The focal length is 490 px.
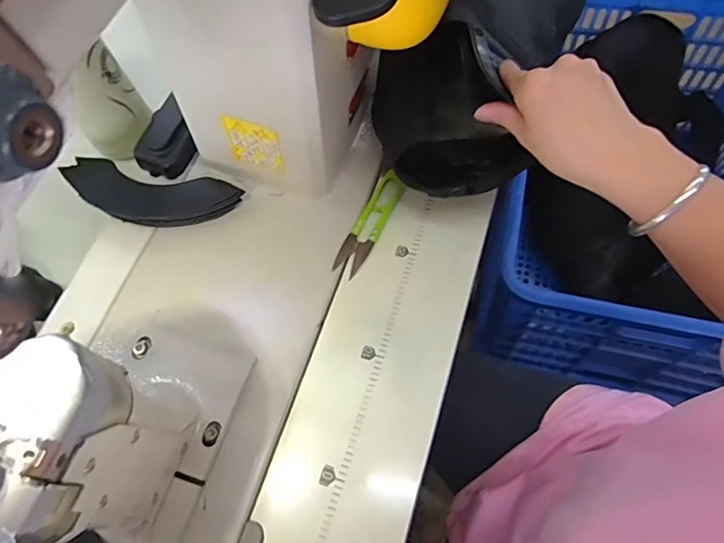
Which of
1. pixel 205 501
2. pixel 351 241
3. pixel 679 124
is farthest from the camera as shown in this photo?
pixel 679 124

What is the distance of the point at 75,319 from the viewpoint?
0.426m

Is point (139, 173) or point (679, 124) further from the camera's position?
point (679, 124)

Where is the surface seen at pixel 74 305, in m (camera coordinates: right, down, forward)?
(-0.250, 0.029, 0.429)

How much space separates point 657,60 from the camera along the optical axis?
868mm

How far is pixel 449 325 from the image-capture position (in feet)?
1.355

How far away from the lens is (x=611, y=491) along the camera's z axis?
0.299 meters

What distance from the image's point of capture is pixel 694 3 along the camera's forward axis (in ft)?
2.642

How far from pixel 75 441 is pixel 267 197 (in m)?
0.290

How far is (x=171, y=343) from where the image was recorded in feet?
1.340

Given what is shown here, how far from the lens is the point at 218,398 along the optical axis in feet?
1.282

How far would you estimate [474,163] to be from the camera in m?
0.415

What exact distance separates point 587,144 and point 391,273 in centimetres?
19.0

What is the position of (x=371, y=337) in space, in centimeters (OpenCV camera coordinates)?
(0.8, 5.6, 41.9)

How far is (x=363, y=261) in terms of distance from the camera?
45.1 cm

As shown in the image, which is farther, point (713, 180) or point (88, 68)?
point (88, 68)

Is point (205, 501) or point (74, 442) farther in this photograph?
point (205, 501)

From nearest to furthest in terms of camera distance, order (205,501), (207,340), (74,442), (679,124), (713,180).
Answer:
(74,442) < (713,180) < (205,501) < (207,340) < (679,124)

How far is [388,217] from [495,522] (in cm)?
31.4

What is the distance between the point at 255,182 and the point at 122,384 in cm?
25.6

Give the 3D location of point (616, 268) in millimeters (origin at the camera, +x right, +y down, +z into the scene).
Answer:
(427, -5, 829)

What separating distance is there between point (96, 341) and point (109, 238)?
0.102m

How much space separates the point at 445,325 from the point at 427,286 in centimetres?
4.1
